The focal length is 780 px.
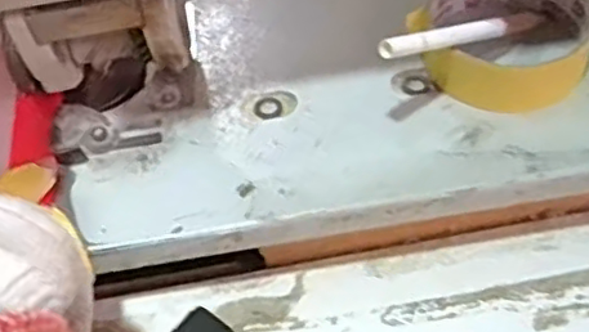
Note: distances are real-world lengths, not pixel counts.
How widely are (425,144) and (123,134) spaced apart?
0.15 meters

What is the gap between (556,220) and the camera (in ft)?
1.31

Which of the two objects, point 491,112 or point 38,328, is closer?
point 38,328

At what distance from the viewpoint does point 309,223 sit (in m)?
0.35

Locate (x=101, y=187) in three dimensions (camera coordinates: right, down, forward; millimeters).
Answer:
(-91, 10, 366)

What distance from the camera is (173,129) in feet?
1.26

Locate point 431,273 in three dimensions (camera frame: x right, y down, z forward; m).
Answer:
(0.067, 0.053, 0.385)

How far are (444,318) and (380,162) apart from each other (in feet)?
0.26

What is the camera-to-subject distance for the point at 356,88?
39.3 cm

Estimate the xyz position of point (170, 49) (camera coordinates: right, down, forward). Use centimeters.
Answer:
(-5.8, -5.4, 36.1)

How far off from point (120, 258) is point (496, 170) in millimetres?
175

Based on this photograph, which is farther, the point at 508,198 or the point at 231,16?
the point at 231,16

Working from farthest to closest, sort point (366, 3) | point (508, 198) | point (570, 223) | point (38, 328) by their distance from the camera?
1. point (366, 3)
2. point (570, 223)
3. point (508, 198)
4. point (38, 328)

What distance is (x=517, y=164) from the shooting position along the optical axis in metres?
0.35

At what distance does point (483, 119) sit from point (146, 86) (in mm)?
172

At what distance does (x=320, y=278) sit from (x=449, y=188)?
0.267 feet

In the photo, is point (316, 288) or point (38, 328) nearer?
point (38, 328)

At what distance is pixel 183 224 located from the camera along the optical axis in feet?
1.14

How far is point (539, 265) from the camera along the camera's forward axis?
1.255 feet

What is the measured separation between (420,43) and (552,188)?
0.297ft

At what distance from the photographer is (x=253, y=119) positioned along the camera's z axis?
38.6 centimetres

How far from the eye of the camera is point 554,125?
1.199ft

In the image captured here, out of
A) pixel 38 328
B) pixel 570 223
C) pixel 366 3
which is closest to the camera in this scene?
pixel 38 328
